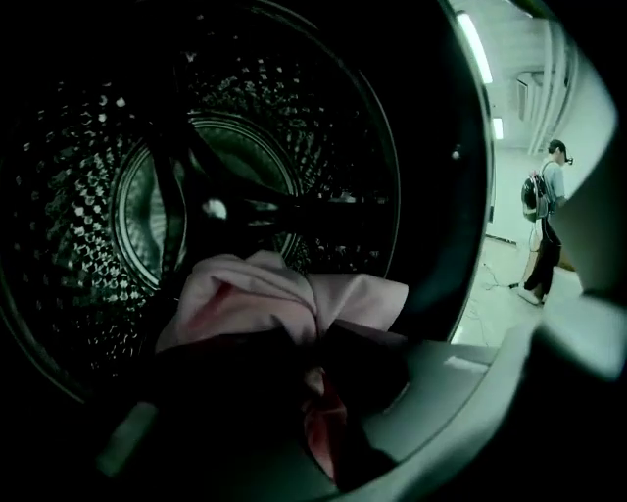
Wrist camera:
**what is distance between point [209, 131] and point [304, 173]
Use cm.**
27.6 centimeters

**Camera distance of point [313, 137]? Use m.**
0.270 meters

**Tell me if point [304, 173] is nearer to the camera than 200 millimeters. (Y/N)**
N

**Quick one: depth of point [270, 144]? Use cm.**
36.9 centimeters

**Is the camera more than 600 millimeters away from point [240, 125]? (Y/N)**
N

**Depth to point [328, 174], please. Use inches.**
12.2 inches

